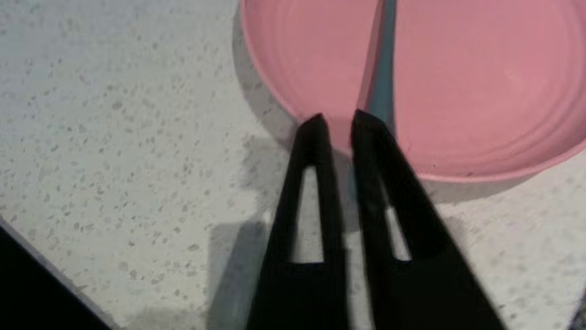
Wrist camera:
[INFO] the surface at [199, 123] distance from viewpoint: 8.9 inches.
[INFO] depth at the surface at [148, 183]: 8.4 inches.
[INFO] far object the surface at [103, 149] vs the surface at [182, 318]: The surface at [103, 149].
[INFO] the surface at [71, 230] distance to camera: 8.1 inches.
[INFO] camera-to-surface at [430, 56] distance: 9.2 inches.
[INFO] camera range to the surface at [512, 227]: 7.9 inches.
